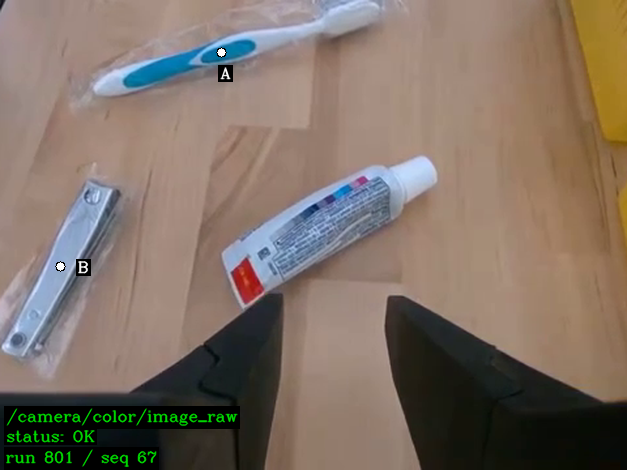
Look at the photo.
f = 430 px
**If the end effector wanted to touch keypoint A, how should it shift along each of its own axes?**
6 centimetres left, 7 centimetres up, 15 centimetres forward

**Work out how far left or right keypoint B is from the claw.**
12 centimetres left

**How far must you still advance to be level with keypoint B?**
~7 centimetres

